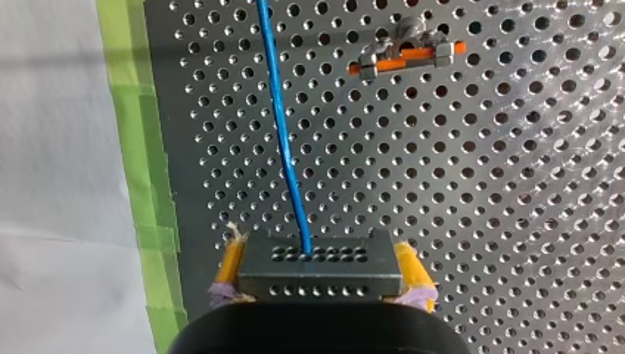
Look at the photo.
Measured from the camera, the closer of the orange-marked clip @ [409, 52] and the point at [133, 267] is the orange-marked clip @ [409, 52].
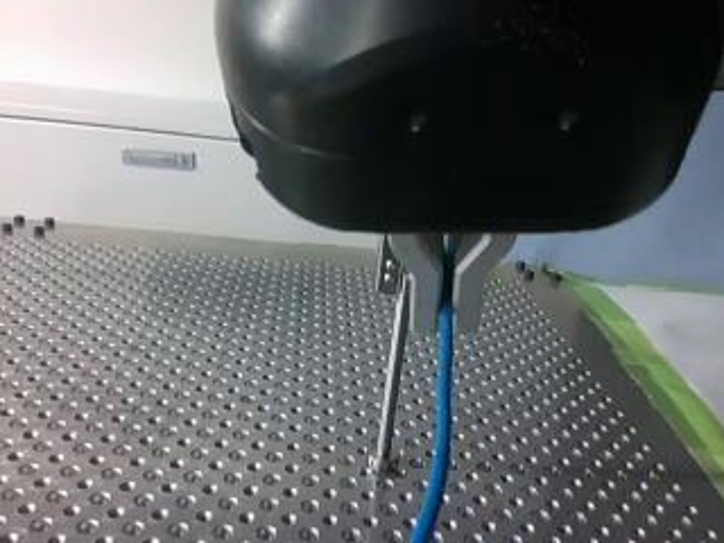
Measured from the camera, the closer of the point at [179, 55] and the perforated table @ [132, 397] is the perforated table @ [132, 397].
